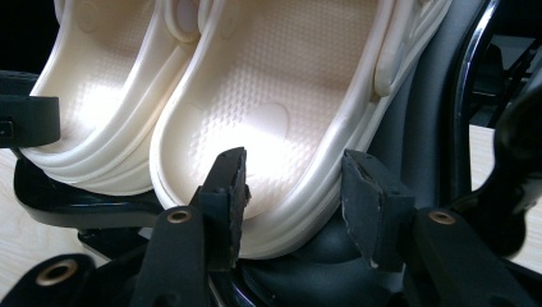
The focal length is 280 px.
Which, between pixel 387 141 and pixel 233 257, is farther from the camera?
pixel 387 141

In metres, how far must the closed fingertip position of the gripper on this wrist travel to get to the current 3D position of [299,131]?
0.028

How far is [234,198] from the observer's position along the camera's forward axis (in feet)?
0.257

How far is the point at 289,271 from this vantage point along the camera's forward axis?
130 mm

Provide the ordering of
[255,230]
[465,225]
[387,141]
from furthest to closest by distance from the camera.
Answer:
[387,141]
[255,230]
[465,225]

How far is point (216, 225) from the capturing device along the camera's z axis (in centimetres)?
7.3

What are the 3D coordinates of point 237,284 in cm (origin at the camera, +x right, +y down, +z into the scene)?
(-1.5, 5.8, 12.2)

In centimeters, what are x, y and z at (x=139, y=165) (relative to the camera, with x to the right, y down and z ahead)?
(-7.0, 0.7, 14.9)

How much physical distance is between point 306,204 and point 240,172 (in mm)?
34

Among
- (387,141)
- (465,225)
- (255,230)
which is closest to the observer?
(465,225)

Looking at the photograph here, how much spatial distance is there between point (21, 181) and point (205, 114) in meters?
0.137

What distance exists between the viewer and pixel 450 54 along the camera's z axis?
166 millimetres

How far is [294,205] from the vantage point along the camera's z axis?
107 millimetres

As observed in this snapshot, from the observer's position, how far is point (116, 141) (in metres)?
0.137

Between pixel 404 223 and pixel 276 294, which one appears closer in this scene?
pixel 404 223

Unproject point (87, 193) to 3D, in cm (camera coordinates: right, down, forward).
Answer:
(-10.9, 2.4, 16.5)

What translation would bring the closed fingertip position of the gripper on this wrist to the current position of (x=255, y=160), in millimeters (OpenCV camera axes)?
(-16, -3, 22)

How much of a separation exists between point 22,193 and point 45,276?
165 millimetres

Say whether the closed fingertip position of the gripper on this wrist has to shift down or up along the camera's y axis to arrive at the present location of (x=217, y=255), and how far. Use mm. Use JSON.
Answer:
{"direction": "down", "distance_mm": 21}

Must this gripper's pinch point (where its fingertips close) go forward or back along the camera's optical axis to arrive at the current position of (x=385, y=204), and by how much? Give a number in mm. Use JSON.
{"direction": "back", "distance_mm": 43}

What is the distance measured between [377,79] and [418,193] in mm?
71

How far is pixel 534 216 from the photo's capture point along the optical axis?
0.273m

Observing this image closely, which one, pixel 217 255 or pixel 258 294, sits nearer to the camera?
pixel 217 255

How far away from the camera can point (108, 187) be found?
6.01 inches

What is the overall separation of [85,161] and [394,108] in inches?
6.63

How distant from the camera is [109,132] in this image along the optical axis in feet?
0.439

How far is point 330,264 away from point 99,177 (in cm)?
12.6
